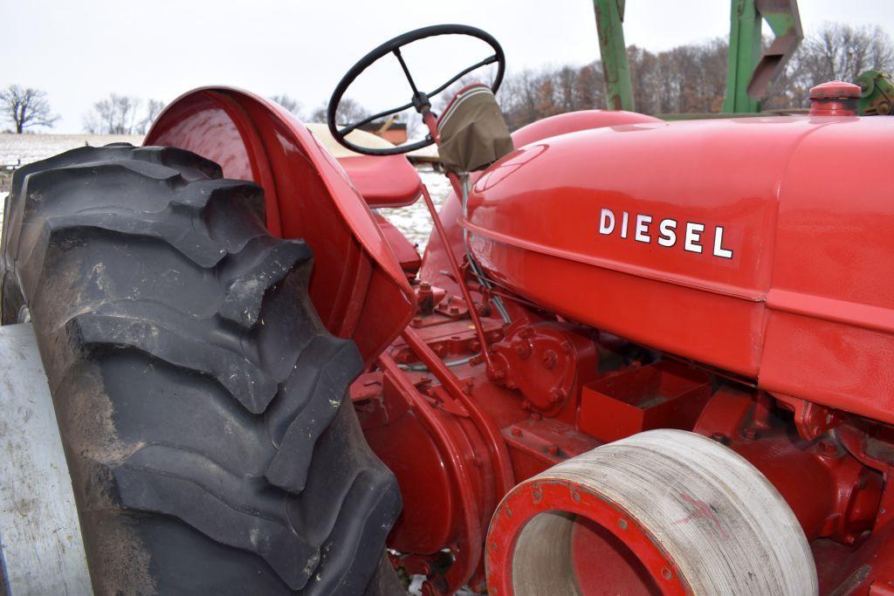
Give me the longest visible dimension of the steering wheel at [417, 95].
Approximately 44cm.
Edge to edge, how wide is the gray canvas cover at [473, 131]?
Approximately 17cm.
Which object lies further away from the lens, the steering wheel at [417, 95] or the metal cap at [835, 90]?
The steering wheel.
